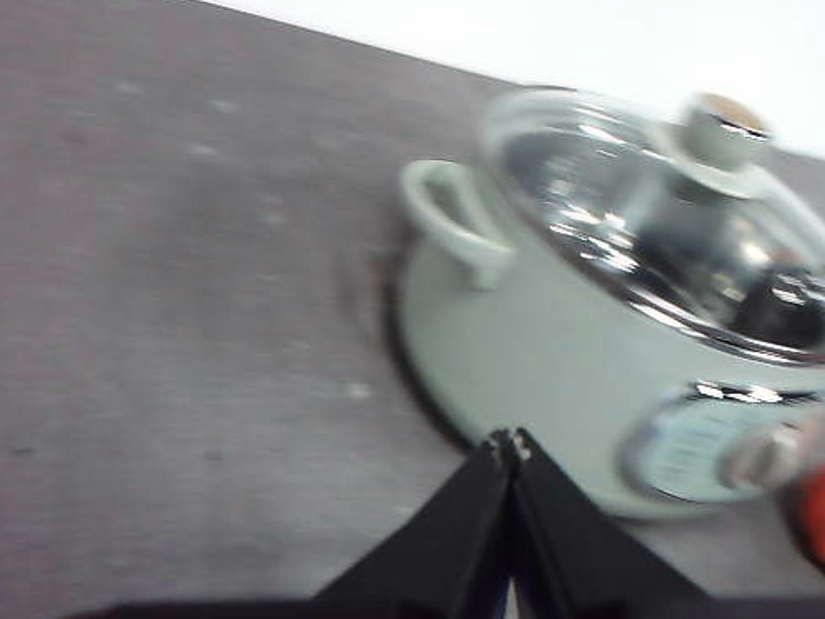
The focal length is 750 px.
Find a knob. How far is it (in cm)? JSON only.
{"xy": [765, 459], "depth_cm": 34.3}
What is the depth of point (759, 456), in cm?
34.1
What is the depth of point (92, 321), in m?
0.369
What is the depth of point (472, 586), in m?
0.090
